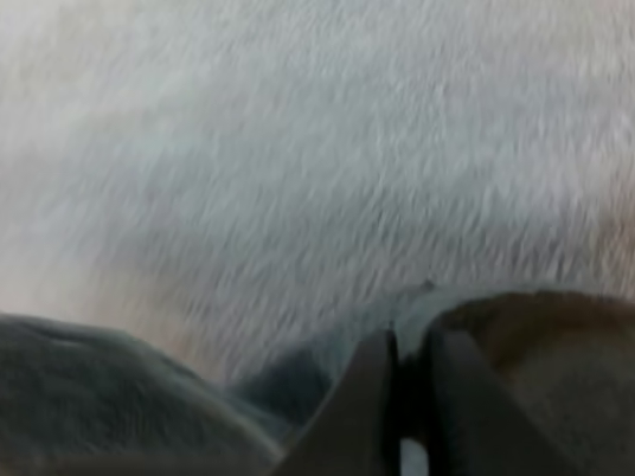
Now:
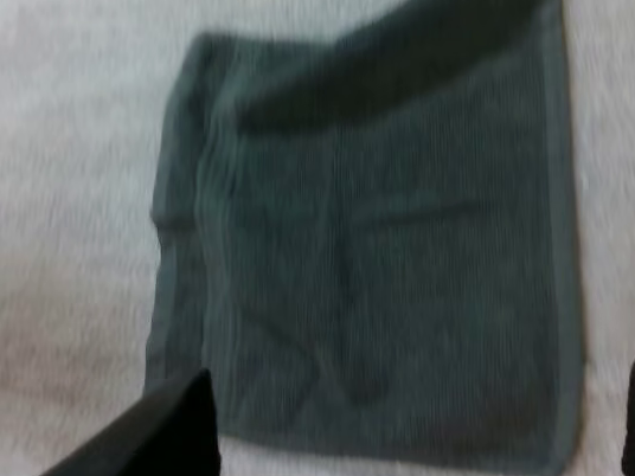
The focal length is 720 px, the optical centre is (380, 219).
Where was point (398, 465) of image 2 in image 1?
out of view
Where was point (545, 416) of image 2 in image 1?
out of view
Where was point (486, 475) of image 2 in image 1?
out of view
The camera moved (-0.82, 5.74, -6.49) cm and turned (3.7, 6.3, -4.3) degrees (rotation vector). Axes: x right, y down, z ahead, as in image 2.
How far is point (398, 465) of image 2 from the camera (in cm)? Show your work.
Match in image 1: out of view, so can't triangulate
Depth by eye ≈ 39.4 cm
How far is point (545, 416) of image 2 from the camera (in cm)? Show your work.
Match in image 1: out of view, so can't triangulate
Depth by eye ≈ 36.3 cm
